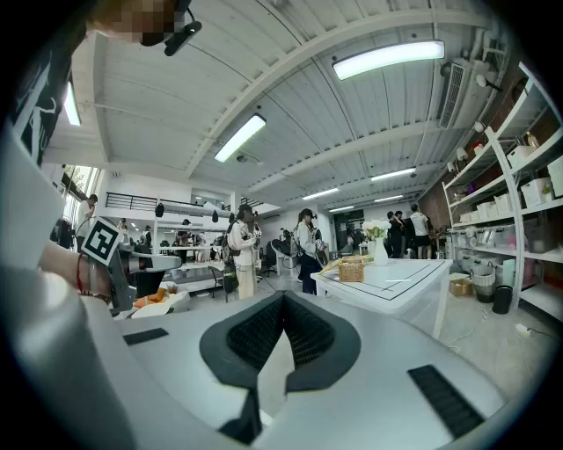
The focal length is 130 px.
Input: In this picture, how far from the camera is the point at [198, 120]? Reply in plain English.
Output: It's 1.58 m away.
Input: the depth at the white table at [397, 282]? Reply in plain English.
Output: 0.48 m, roughly.
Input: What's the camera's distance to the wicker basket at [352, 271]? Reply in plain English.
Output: The camera is 0.60 m from the wicker basket at [352, 271].
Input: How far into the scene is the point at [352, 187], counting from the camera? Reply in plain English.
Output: 4.25 m from the camera.
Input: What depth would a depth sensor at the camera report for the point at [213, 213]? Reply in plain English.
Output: Looks like 2.85 m.
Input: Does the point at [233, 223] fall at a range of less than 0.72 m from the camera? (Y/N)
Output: N.
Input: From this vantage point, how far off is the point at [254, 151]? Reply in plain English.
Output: It's about 2.59 m away.
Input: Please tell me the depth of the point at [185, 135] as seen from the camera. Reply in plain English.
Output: 1.80 m from the camera.
